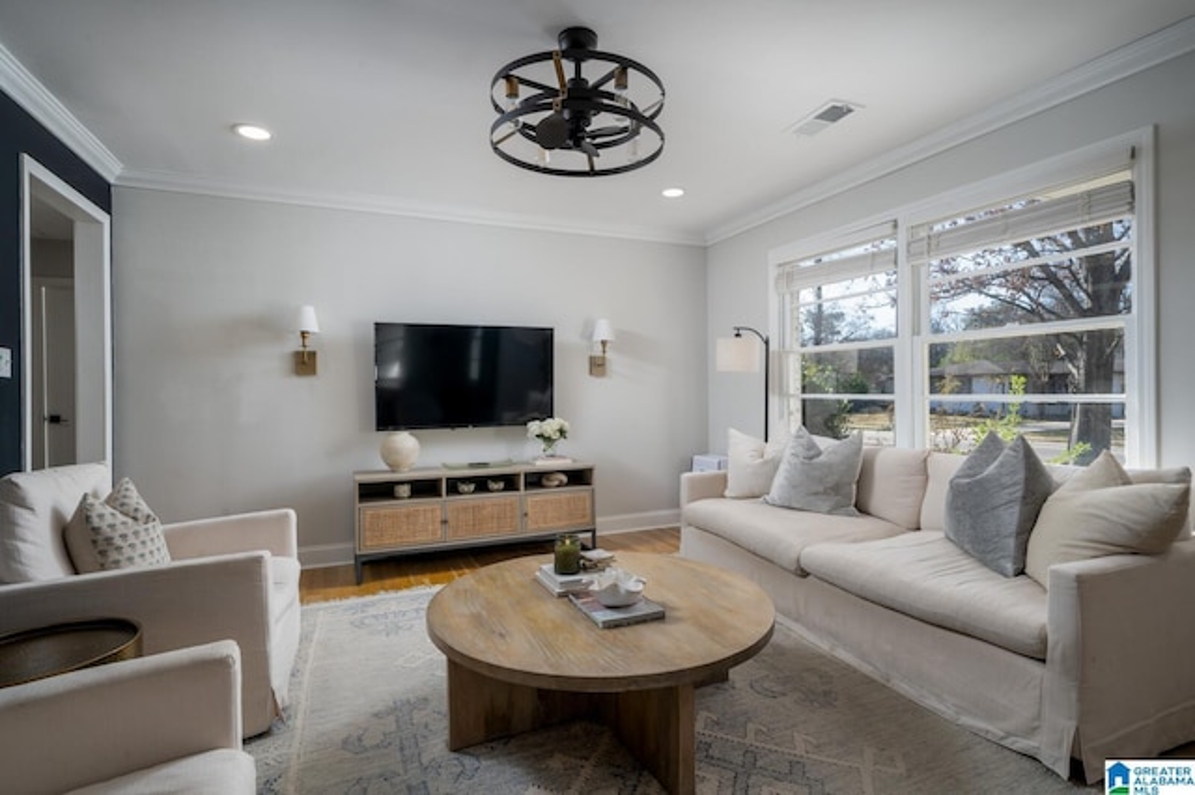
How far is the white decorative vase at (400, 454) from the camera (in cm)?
393.9
